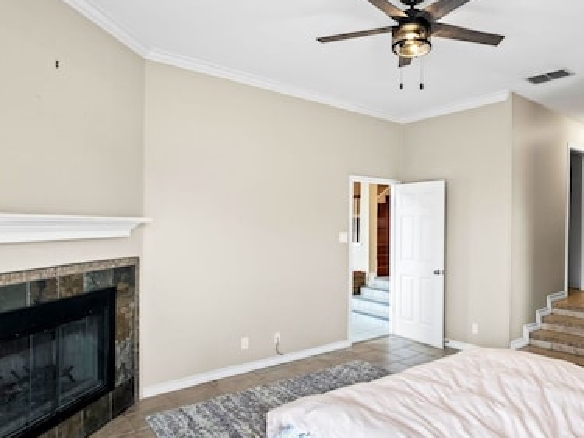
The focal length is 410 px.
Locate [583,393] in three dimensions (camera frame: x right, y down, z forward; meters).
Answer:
(1.43, 0.86, 1.82)

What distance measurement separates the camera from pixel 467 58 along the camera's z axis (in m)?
3.43

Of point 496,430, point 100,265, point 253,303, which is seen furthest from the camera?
point 253,303

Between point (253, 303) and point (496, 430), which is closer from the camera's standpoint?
point (496, 430)

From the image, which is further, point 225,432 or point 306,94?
point 306,94

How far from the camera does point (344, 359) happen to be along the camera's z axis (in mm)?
4447

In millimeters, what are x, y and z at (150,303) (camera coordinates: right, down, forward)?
(-1150, 707, 3689)

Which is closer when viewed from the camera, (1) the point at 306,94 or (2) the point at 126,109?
(2) the point at 126,109

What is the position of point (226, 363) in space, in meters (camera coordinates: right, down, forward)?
(-0.59, 1.38, 4.06)

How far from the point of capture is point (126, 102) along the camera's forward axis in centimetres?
351

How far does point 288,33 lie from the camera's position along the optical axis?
3.23 metres

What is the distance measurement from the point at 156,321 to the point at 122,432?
868mm

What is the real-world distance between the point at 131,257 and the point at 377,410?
8.03 ft

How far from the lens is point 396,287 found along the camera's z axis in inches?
212

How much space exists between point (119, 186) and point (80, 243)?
1.87ft

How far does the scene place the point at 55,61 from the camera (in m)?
2.86

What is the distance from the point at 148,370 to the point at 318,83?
3103mm

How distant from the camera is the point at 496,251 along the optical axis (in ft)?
14.0

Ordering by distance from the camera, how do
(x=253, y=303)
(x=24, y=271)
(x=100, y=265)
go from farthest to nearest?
1. (x=253, y=303)
2. (x=100, y=265)
3. (x=24, y=271)

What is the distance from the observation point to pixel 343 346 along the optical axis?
15.9 feet

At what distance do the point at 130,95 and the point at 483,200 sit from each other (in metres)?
3.63

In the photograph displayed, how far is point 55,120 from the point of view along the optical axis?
284 cm

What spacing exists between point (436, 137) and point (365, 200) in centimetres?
352
